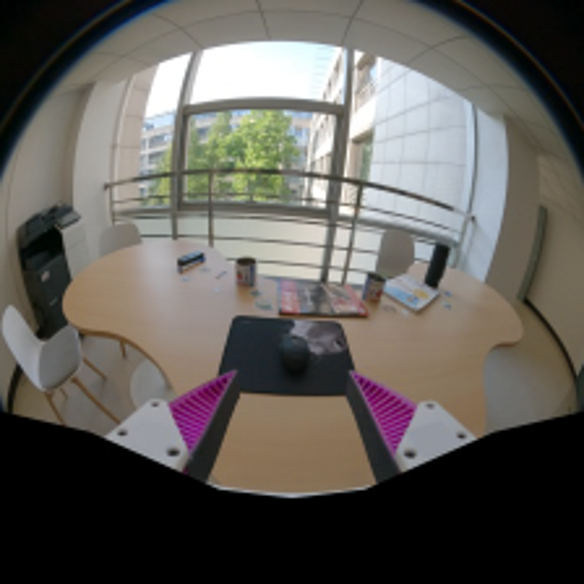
I'm wondering how far the laptop at (418, 288) is from the point at (371, 251).
a. 106.6 inches b. 50.0 inches
=> b
Need depth of the black mouse mat at (282, 355) from the camera.
a. 8.7 inches b. 18.6 inches
=> b
Which lies at a shorter distance from the camera: the mug at (246, 272) or the laptop at (418, 288)?
a. the mug b. the laptop
=> a
Camera distance of the magazine at (324, 298)?
a. 58.5 inches b. 29.3 inches
=> b
